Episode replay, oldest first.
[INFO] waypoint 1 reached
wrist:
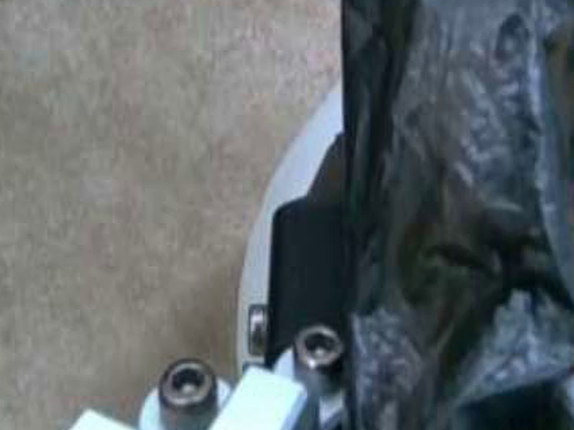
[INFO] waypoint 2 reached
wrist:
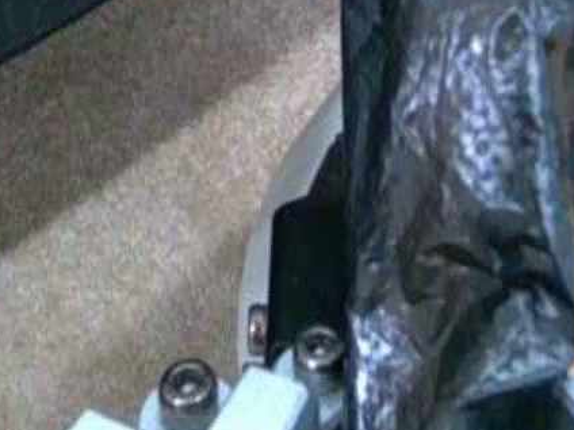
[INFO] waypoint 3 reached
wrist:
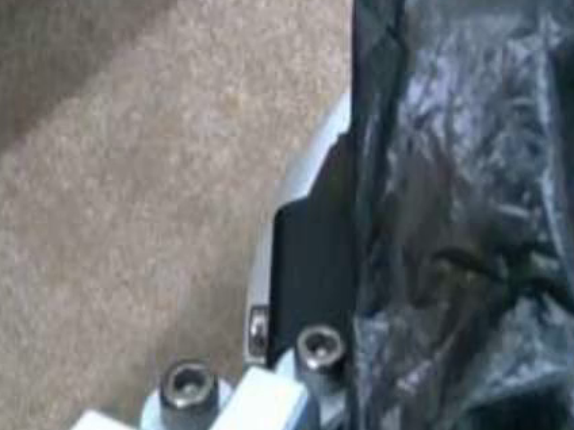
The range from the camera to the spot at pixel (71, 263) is 0.443m.
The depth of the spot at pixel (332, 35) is 0.562m.
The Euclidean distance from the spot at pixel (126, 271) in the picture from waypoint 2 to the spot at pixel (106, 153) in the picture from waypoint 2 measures 0.060m.
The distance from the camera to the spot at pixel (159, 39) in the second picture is 0.457m.
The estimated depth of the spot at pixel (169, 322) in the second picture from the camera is 0.412m.
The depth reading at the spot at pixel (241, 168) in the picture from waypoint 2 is 0.449m.
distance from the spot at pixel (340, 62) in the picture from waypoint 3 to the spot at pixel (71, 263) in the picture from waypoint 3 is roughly 0.250m
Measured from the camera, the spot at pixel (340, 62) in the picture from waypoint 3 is 0.557m away.
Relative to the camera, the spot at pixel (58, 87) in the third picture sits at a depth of 0.473m.
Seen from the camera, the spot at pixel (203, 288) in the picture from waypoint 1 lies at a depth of 0.453m.
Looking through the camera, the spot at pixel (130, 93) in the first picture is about 0.477m away.
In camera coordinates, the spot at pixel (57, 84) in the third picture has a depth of 0.473m.
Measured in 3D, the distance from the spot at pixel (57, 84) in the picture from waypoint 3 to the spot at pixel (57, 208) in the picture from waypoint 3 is 0.071m.
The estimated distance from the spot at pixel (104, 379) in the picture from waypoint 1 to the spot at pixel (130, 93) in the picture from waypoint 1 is 0.153m.
